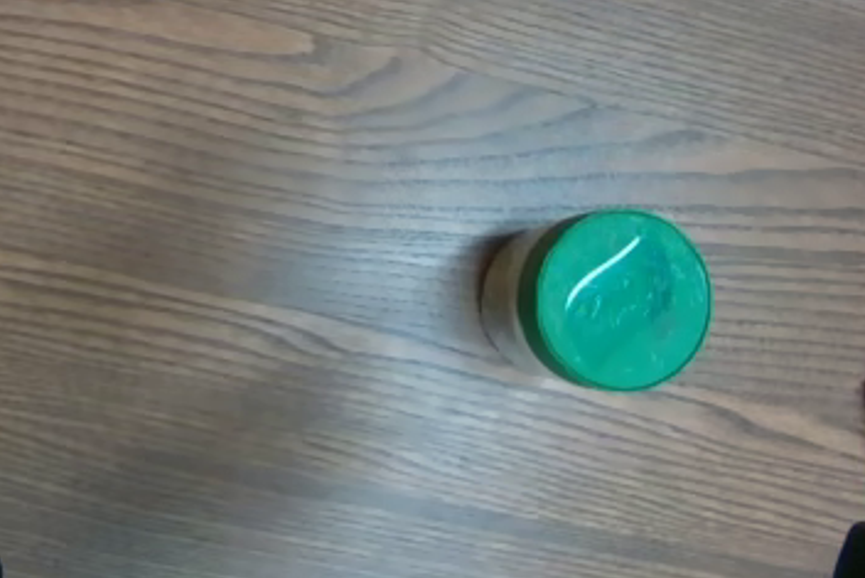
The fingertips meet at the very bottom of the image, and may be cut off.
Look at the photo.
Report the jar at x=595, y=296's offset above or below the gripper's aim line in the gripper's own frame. 5.4 cm down
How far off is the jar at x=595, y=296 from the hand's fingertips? 20.1 cm
